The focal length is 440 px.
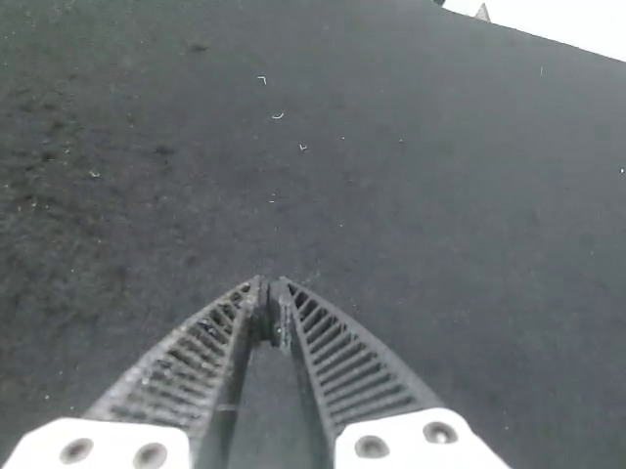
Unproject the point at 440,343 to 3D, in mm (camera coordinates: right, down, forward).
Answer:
(63, 54, 209)

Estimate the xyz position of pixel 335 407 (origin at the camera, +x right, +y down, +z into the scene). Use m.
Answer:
(0.006, 0.035, 0.087)

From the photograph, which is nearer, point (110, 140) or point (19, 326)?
point (19, 326)

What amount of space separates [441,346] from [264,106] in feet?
0.56

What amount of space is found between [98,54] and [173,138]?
0.08 metres

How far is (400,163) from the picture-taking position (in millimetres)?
268

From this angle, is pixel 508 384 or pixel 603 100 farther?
pixel 603 100

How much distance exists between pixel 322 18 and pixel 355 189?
16.3cm

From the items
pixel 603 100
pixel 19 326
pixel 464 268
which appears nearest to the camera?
pixel 19 326

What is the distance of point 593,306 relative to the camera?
236 mm

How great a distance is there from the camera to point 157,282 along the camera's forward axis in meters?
0.20

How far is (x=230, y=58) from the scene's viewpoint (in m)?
0.29

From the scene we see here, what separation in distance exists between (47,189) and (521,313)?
0.24 meters

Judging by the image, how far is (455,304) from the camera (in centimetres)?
22.2

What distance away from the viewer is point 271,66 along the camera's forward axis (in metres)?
0.30

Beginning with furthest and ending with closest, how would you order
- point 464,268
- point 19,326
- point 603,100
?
point 603,100, point 464,268, point 19,326

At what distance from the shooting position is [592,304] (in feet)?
0.78

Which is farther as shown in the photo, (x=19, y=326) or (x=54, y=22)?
(x=54, y=22)

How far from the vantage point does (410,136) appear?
282mm

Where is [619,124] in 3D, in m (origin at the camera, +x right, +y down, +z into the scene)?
(0.232, -0.077, 0.330)

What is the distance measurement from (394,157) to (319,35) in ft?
0.40

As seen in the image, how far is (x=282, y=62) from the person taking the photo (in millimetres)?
300

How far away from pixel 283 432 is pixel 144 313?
0.251 ft
